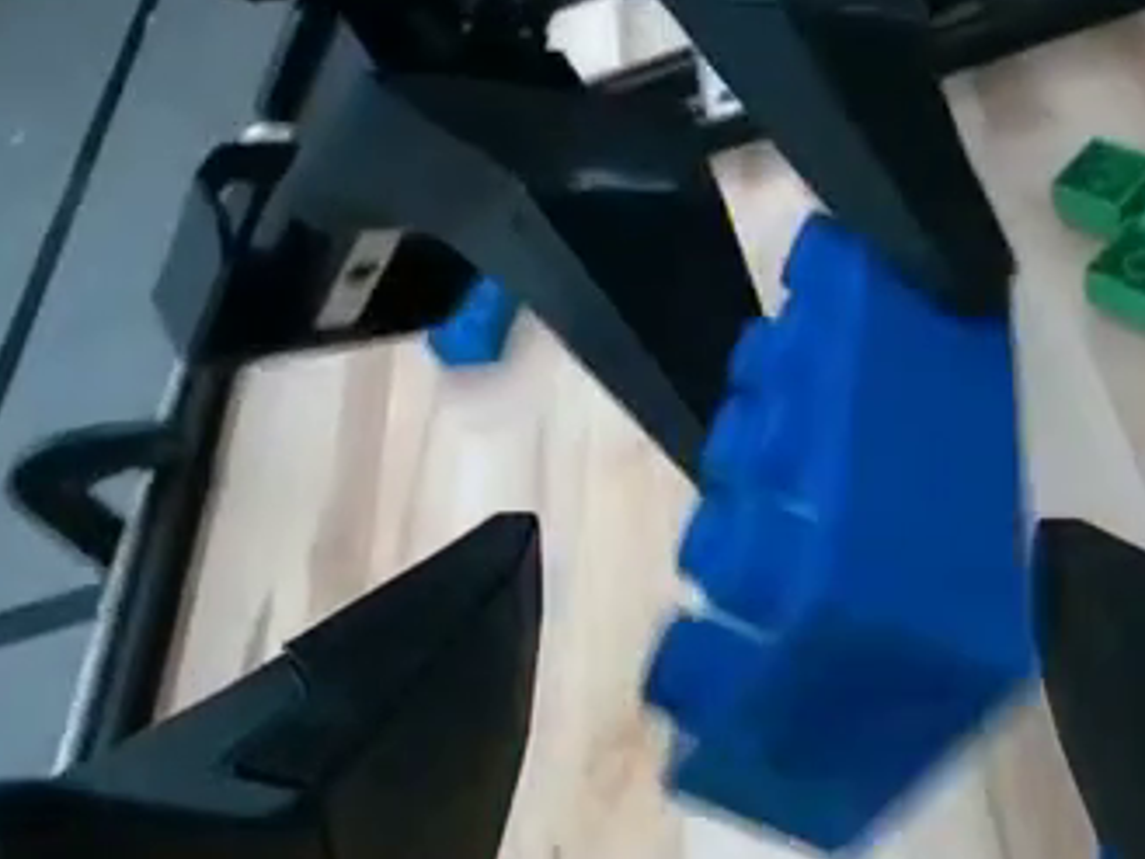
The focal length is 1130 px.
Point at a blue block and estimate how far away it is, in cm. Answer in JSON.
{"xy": [854, 655], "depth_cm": 8.8}
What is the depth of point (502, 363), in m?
0.534
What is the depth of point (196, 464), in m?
0.544
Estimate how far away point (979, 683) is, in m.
0.088
